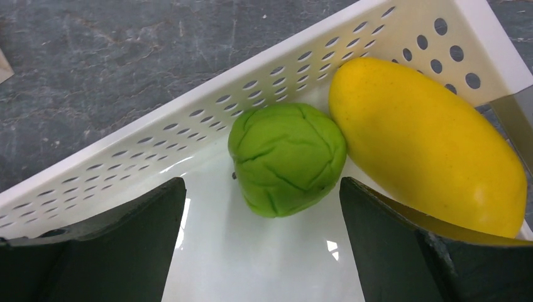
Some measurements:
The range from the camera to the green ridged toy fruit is 5.4 inches.
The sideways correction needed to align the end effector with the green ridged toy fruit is 0.5 inches to the right.
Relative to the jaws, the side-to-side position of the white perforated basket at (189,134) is 1.7 inches to the left.
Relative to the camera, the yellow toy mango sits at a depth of 4.6 inches.
